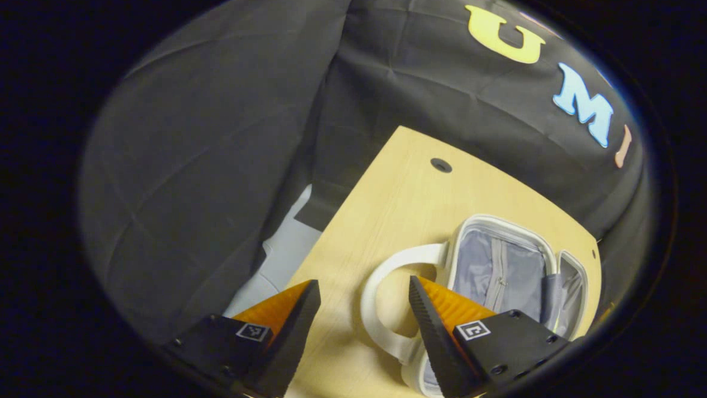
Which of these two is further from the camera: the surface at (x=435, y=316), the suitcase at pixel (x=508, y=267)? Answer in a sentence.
Of the surface at (x=435, y=316) and the suitcase at pixel (x=508, y=267), the more distant from the viewpoint is the suitcase at pixel (x=508, y=267).
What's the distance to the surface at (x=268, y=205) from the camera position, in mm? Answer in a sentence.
The surface at (x=268, y=205) sits 865 mm from the camera.
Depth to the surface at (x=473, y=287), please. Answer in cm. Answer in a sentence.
The surface at (x=473, y=287) appears at a camera distance of 17.6 cm.
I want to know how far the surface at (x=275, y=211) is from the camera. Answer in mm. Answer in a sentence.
The distance between the lens and the surface at (x=275, y=211) is 1027 mm.
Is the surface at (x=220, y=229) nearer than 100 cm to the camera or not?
yes
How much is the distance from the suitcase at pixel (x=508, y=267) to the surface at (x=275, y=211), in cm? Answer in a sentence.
The segment joining the suitcase at pixel (x=508, y=267) and the surface at (x=275, y=211) has a length of 106.9 cm.
